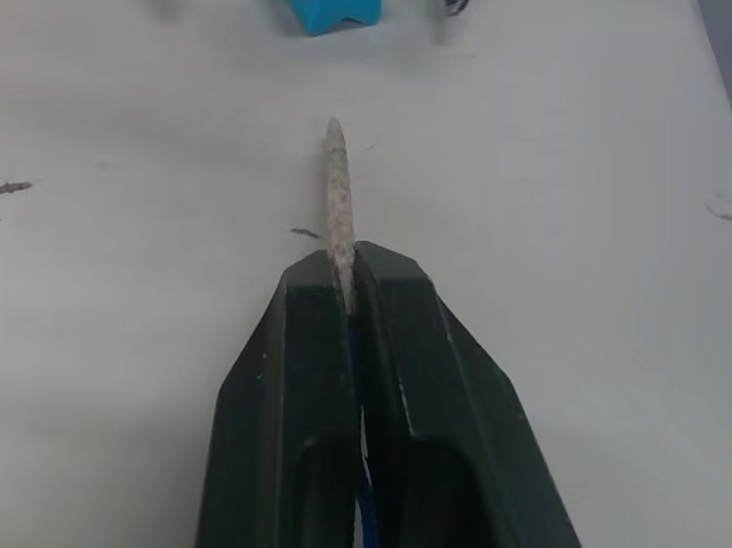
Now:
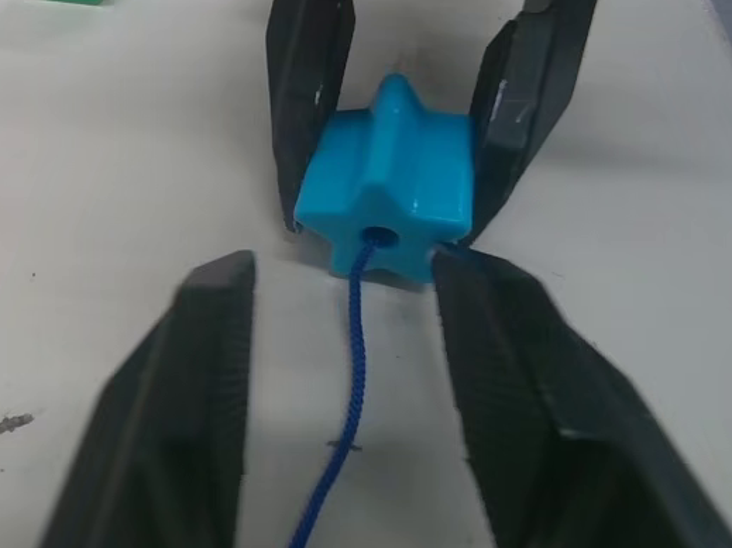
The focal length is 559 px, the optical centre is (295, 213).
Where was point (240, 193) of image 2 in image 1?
[241, 41]
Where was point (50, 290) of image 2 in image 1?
[58, 94]
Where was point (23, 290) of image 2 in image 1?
[33, 92]
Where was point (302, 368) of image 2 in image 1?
[280, 172]
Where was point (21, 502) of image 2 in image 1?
[14, 244]
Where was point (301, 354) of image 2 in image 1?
[280, 162]
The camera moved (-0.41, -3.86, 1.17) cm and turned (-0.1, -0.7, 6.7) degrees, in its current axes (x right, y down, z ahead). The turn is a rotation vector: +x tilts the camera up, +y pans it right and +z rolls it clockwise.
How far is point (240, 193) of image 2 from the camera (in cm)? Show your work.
Match in image 1: (241, 41)
Lens distortion: small
Without the rotation = (241, 41) rotated by (0.1, 0.7, -6.7) degrees = (228, 47)
Shift in y = 47 - 193 = -146 px
Pixels from centre = 47 - 213 = -166 px
Depth = (focal length × move down - pixels from centre × move ahead) / shift = (559 × (-3.86) - (-166) × 1.17) / (-146) = (-2157.74 - (-194.22)) / (-146) = -1963.52 / (-146) = 13.4 cm
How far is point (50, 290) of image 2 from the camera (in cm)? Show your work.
Match in image 1: (58, 94)
Lens distortion: small
Without the rotation = (58, 94) rotated by (0.1, 0.7, -6.7) degrees = (54, 122)
Shift in y = 122 - 290 = -168 px
Pixels from centre = 122 - 213 = -91 px
Depth = (focal length × move down - pixels from centre × move ahead) / shift = (559 × (-3.86) - (-91) × 1.17) / (-168) = (-2157.74 - (-106.47)) / (-168) = -2051.27 / (-168) = 12.2 cm
